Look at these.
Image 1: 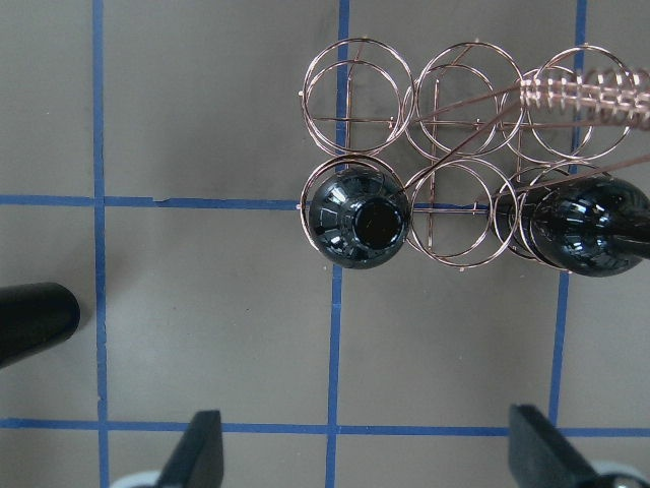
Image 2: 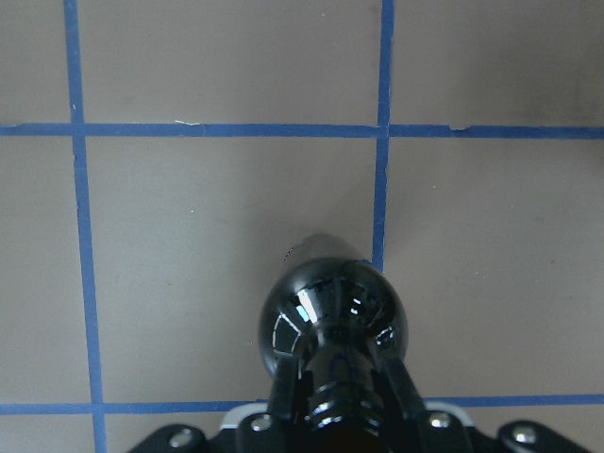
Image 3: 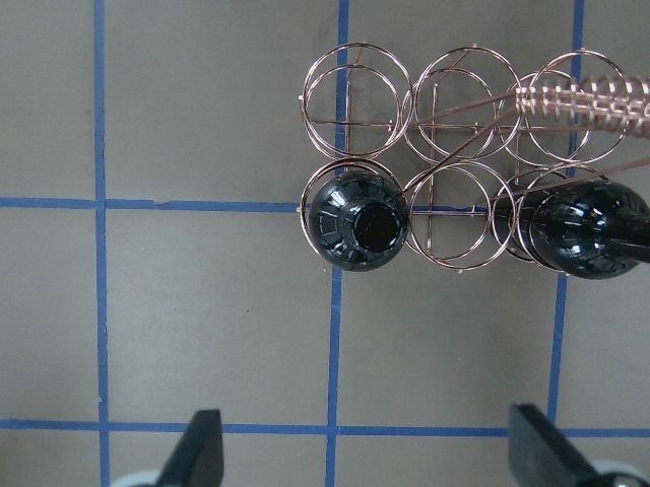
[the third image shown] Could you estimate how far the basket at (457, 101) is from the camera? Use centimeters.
47.7
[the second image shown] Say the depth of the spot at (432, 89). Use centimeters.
34.7
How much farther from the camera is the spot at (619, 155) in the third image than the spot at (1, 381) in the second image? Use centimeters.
11.1
